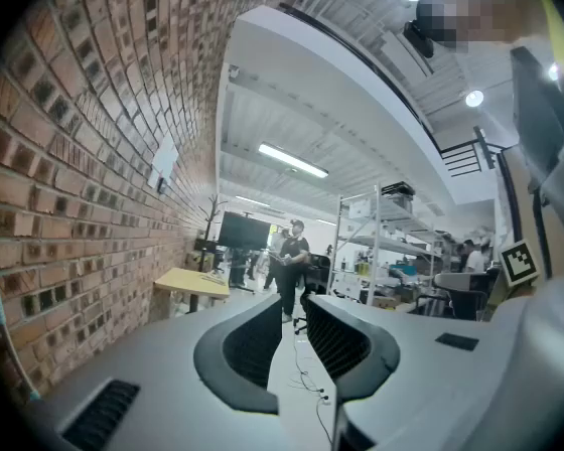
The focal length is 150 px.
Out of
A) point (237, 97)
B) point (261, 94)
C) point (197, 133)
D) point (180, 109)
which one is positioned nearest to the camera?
point (180, 109)

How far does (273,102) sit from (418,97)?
1.651 meters

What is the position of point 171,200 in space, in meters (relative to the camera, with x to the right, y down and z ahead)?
(-0.782, -0.164, 0.958)

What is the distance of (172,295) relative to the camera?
4.089ft

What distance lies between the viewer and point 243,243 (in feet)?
8.204

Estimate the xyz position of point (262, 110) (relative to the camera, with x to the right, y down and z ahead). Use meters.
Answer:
(-0.279, -1.461, 1.646)

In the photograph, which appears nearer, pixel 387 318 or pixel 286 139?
pixel 387 318

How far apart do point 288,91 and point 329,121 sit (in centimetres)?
63.2

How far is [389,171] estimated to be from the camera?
2002 millimetres

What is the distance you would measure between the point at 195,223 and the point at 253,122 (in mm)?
1574

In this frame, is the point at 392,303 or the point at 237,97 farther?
the point at 237,97

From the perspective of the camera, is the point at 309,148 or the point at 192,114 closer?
the point at 192,114

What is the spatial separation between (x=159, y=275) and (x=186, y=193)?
0.712 m

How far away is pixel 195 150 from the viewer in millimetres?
1149

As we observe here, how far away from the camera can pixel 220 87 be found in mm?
1032

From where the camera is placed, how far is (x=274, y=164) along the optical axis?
101.08 inches

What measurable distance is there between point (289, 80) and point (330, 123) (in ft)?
2.373

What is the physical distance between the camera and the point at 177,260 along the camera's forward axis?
1.321 m

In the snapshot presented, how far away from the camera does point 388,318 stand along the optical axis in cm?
6.0

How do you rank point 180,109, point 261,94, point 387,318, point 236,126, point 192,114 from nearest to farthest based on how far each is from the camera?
1. point 387,318
2. point 180,109
3. point 192,114
4. point 261,94
5. point 236,126

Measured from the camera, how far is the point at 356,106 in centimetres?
124.7

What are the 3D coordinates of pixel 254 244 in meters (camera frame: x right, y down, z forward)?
(-0.471, 0.317, 2.577)

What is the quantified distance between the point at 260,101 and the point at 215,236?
2637 millimetres
